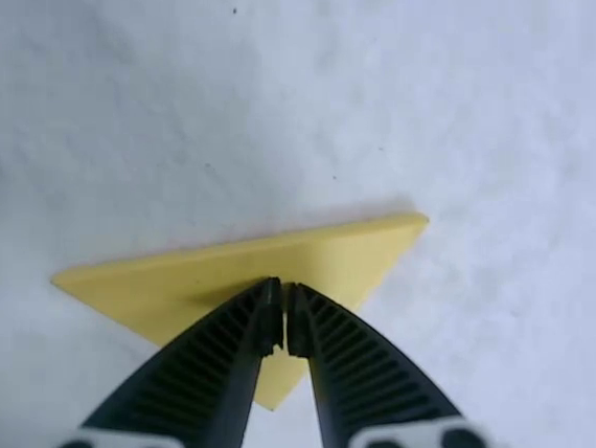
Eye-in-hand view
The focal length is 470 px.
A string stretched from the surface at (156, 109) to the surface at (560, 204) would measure 4.4 in.
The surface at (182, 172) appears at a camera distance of 4.8 in.
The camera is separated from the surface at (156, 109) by 4.6 in.
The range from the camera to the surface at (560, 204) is 5.1 in.
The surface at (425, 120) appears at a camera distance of 4.8 in.
